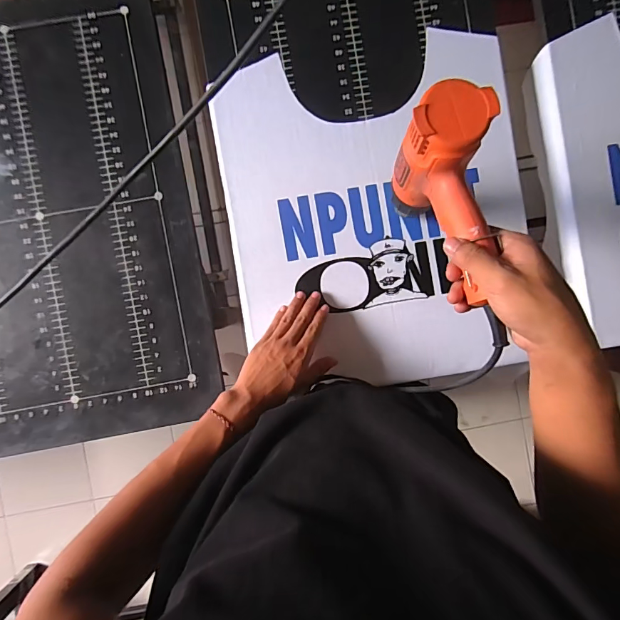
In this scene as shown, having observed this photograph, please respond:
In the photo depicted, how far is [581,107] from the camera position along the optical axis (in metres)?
0.554

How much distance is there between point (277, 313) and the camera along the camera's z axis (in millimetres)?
540

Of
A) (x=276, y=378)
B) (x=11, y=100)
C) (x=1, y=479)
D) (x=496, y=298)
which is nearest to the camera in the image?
(x=496, y=298)

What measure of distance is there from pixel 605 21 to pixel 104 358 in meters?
0.835

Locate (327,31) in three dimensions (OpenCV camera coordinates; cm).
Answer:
(2.4, -38.1, 54.5)

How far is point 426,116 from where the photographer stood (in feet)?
1.060

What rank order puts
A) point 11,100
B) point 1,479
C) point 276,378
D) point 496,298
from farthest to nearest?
1. point 1,479
2. point 11,100
3. point 276,378
4. point 496,298

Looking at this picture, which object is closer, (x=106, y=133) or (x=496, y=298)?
(x=496, y=298)

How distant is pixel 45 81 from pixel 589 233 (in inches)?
30.51

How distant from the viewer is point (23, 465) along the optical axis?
155.0 centimetres

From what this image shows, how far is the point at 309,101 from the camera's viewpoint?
54.5 centimetres

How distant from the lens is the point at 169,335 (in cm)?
54.9

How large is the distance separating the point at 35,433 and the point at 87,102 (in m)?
0.455

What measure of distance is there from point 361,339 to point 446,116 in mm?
305

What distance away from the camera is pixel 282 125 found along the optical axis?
0.546m

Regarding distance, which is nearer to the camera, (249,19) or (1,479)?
(249,19)

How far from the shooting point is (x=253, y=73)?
1.781ft

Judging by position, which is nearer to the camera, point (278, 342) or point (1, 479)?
point (278, 342)

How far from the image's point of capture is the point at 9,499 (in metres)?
1.534

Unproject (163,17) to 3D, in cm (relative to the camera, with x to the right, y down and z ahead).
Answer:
(-49.6, -99.1, 135.3)

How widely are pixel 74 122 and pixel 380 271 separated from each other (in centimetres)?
46.1

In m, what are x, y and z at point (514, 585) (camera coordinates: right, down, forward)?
(0.109, 0.146, 0.212)

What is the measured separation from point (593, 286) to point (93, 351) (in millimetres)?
702
